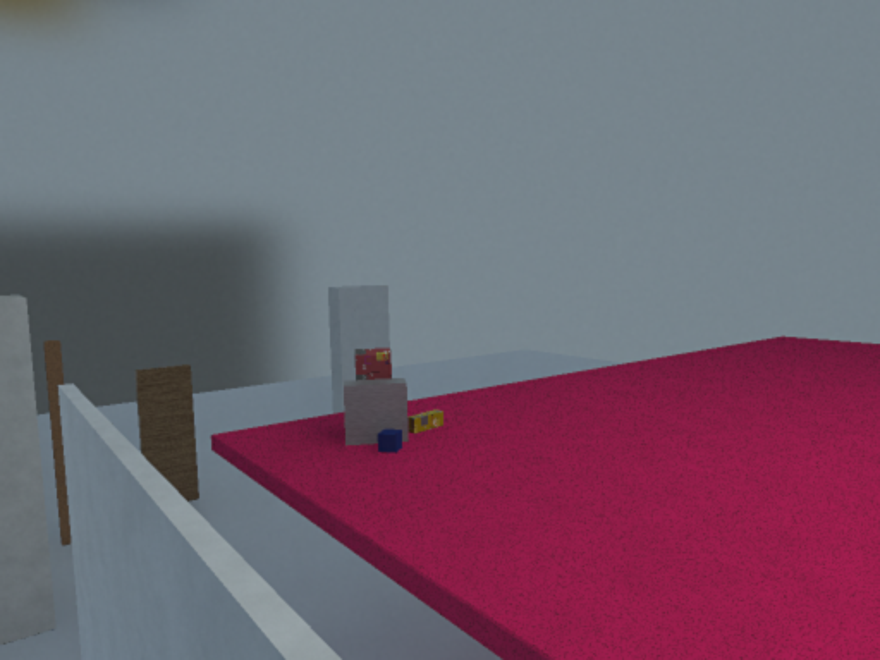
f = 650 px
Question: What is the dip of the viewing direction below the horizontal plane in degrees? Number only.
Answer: 6

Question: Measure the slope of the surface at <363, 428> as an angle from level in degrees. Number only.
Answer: 90

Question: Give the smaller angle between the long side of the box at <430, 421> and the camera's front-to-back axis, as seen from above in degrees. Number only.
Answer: 44

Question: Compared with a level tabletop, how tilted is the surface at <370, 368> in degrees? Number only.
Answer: 76

